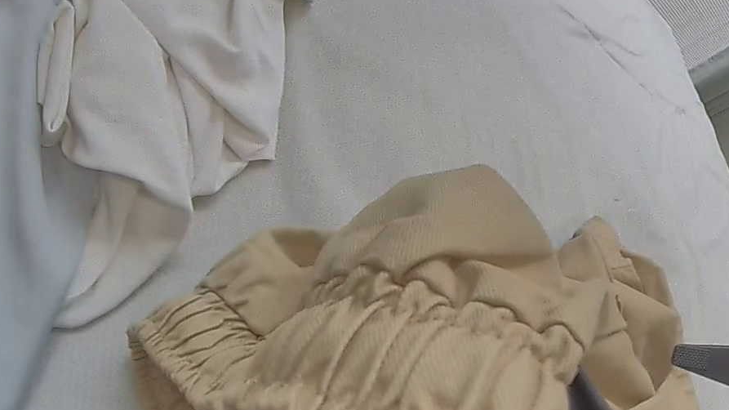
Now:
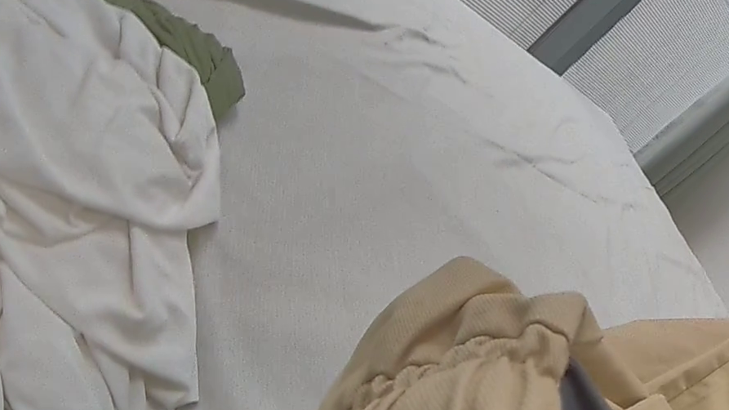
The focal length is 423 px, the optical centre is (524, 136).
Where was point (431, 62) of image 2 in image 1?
out of view
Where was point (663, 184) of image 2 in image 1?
[712, 105]
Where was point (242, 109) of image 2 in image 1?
out of view
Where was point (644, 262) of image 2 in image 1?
[689, 163]
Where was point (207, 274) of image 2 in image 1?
[297, 44]
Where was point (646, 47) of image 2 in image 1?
out of view
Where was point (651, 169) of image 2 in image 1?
[702, 88]
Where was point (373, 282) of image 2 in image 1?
[451, 95]
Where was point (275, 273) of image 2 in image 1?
[361, 62]
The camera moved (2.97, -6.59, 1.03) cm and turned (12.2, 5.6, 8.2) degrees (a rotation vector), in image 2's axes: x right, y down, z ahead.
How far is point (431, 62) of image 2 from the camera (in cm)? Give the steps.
Match in image 1: out of view, so can't triangulate
Estimated depth ≈ 68.2 cm
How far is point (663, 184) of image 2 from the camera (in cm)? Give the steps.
Match in image 1: (712, 105)
Lens distortion: too large to triangulate
Estimated depth ≈ 205.4 cm
